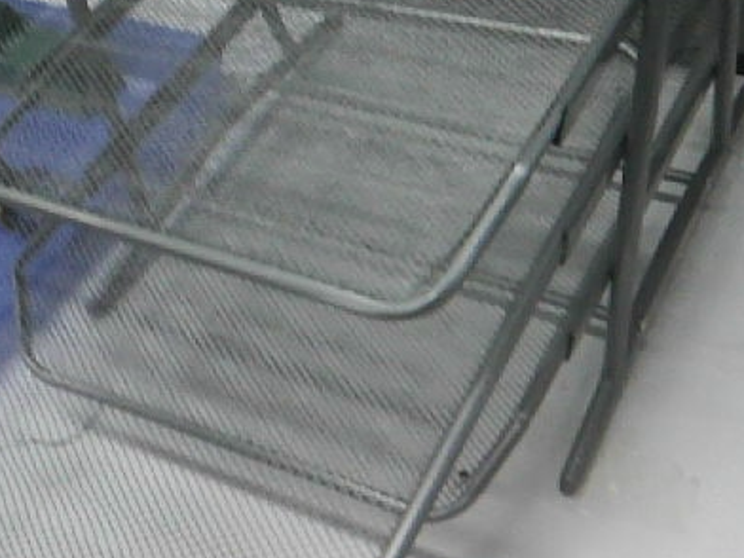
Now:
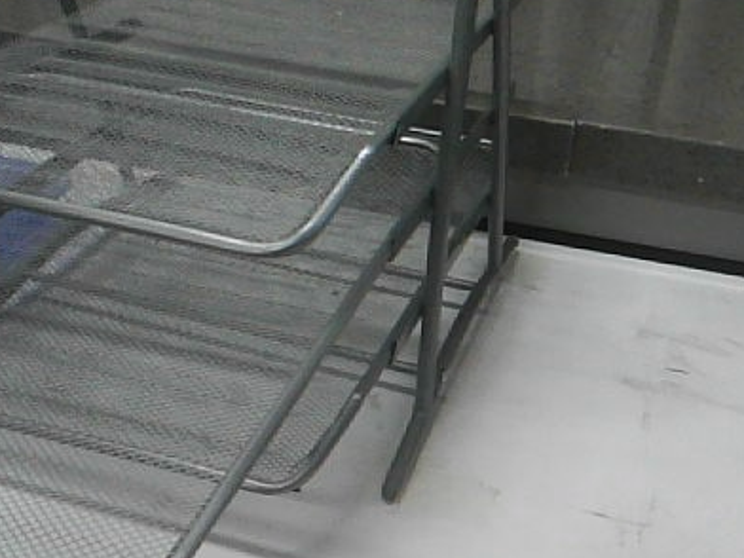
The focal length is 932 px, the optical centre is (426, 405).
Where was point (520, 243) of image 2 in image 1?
out of view
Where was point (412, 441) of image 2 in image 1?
[598, 415]
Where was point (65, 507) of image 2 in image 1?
[227, 490]
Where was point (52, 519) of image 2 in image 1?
[214, 505]
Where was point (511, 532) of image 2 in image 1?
[712, 543]
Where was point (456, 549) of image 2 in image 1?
out of view
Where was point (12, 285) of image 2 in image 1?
[167, 202]
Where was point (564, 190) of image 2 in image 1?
out of view
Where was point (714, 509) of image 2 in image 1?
out of view
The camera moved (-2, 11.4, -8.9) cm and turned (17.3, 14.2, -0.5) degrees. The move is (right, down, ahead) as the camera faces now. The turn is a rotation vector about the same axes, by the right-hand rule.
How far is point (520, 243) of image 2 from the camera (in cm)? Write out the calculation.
Same point in image 1: out of view, so can't triangulate
Depth by eye ≈ 69.6 cm
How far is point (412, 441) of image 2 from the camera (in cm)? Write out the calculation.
Same point in image 1: (598, 415)
Lens distortion: small
Without the rotation = (598, 415) rotated by (-17.3, -14.2, 0.5) degrees = (365, 706)
Shift in y = 706 - 441 = 265 px
Pixels from centre = 706 - 405 = 301 px
Depth = (focal length * move down - pixels from centre * move ahead) / shift = (932 * 11.4 - 301 * (-8.9)) / 265 = (10624.8 - (-2678.9)) / 265 = 13303.7 / 265 = 50.2 cm
